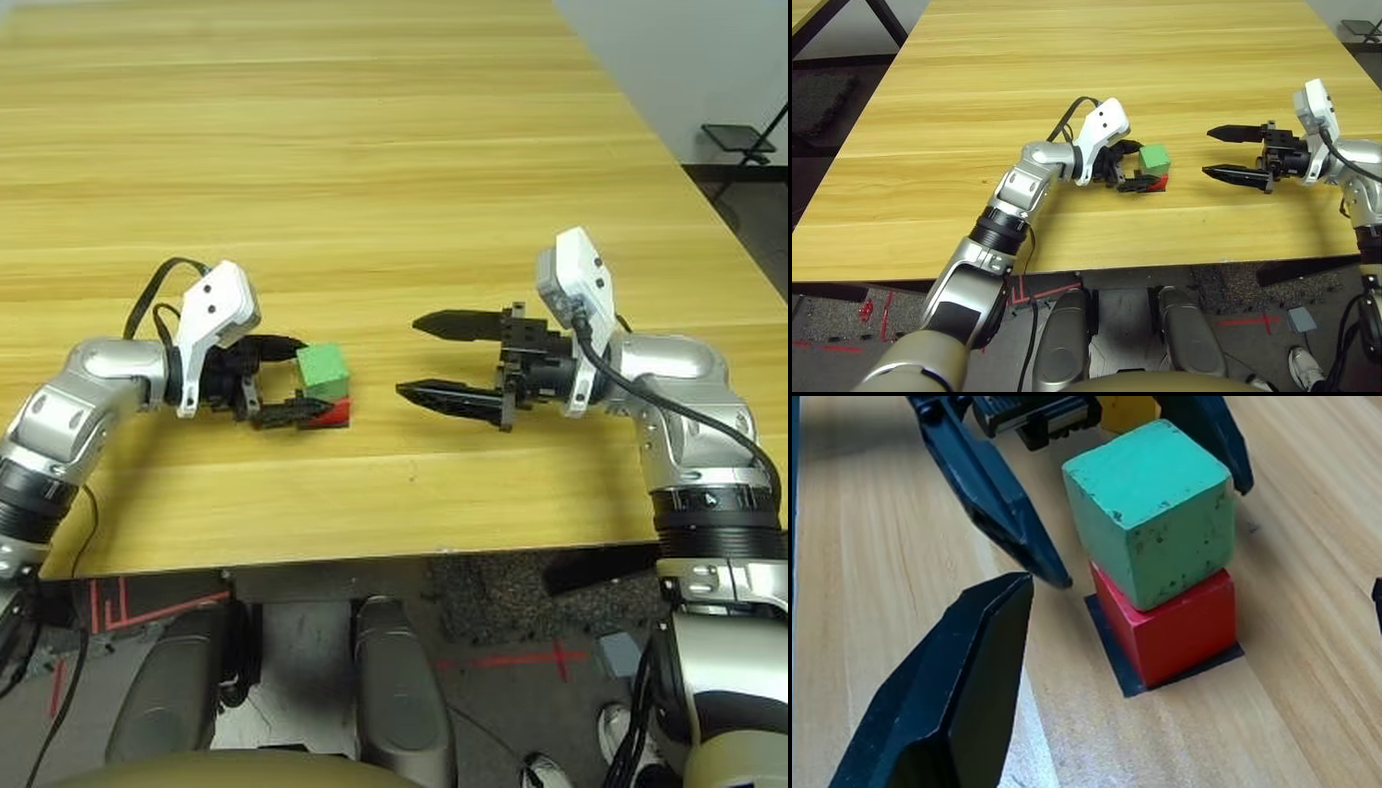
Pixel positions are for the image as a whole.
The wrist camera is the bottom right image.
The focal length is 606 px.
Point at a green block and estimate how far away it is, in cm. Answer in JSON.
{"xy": [1146, 509], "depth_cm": 17.9}
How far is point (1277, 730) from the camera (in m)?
0.21
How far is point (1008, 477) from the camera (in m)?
0.20
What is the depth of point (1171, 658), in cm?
22.2
